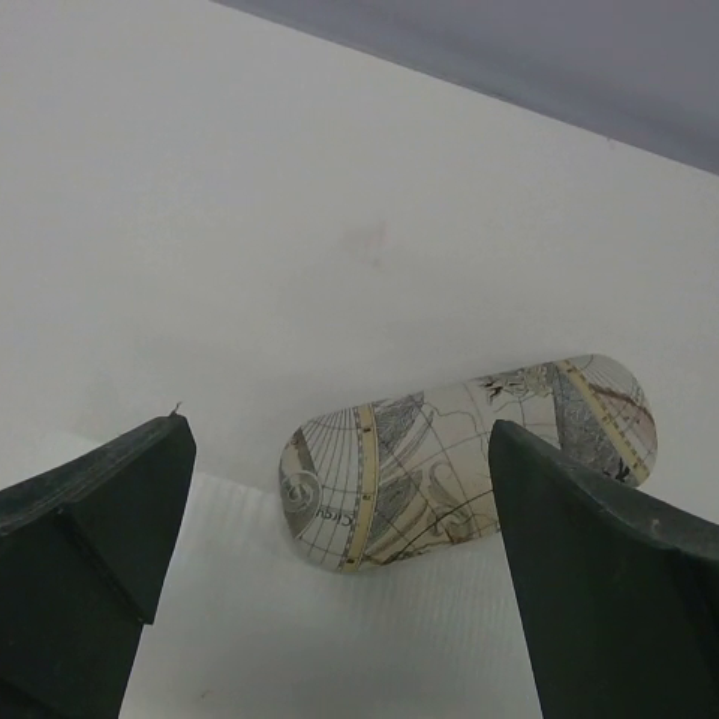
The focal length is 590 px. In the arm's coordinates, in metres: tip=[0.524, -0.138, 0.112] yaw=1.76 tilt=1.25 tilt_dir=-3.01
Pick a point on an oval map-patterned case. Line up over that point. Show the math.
Oval map-patterned case: pixel (384, 480)
Going straight down, the gripper lands at: (312, 473)
Offset right in the picture ≈ 0.026 m
Offset up in the picture ≈ -0.002 m
Picture right, in the arm's axes = (cos(yaw), sin(yaw)) = (cos(1.76), sin(1.76)) = (-0.188, 0.982)
Picture up, in the arm's axes = (-sin(yaw), cos(yaw)) = (-0.982, -0.188)
Move = offset right × picture right + offset up × picture up = 0.026 × (-0.188, 0.982) + (-0.002) × (-0.982, -0.188) = (-0.003, 0.026) m
Target = tip + move = (0.524, -0.138) + (-0.003, 0.026) = (0.521, -0.112) m
Length of the move = √((-0.003)² + 0.026²) = 0.026 m
Lined up before moving (within 0.02 m)? 0.026 ≥ 0.02, so no
